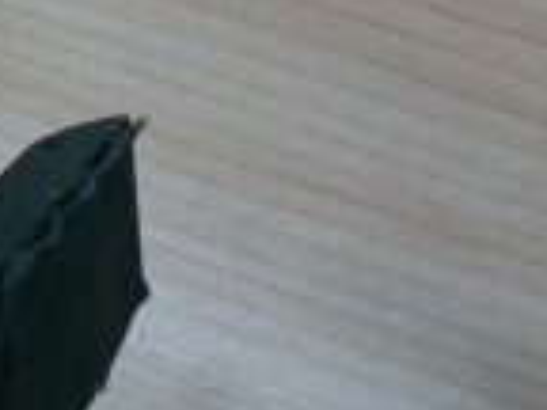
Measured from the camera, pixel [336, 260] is 14.4 cm away.
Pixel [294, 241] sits 14.6 cm from the camera.
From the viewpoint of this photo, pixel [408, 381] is 13.4 cm away.
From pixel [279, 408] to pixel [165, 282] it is 2.8 cm.
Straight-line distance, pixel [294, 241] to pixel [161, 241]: 2.3 cm.
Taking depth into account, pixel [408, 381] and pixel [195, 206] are 4.8 cm apart.
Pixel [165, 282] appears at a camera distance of 14.3 cm.
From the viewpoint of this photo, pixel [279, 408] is 13.3 cm away.
